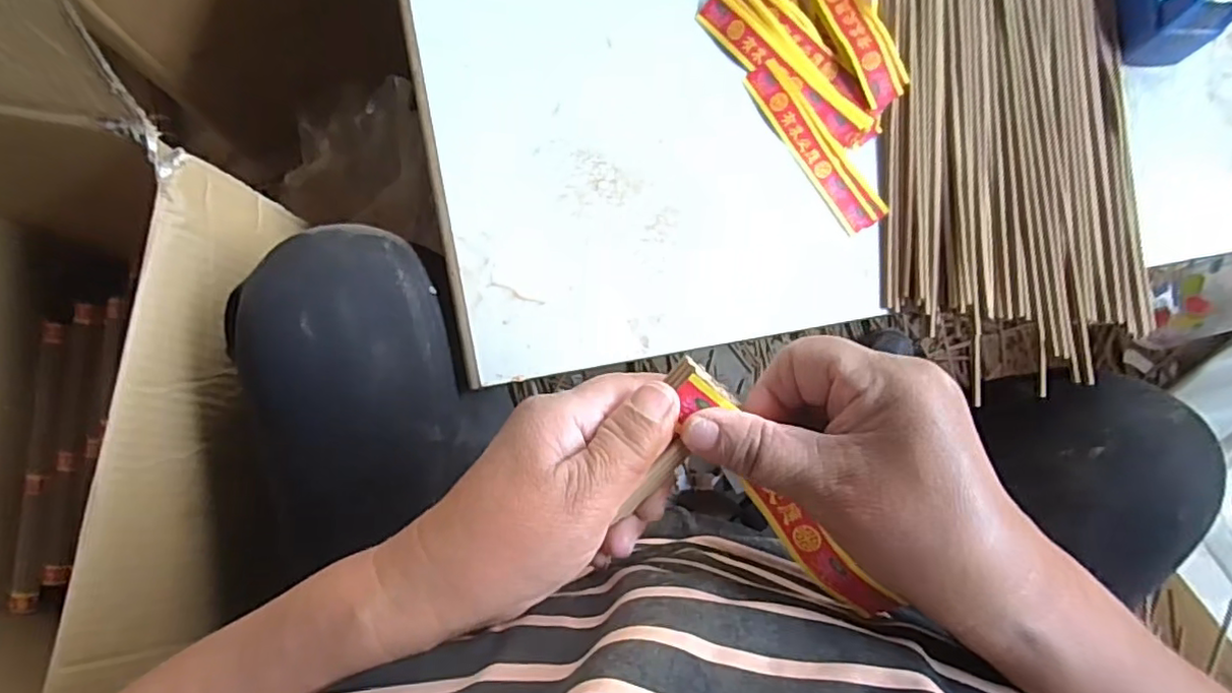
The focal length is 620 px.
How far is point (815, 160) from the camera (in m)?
0.39
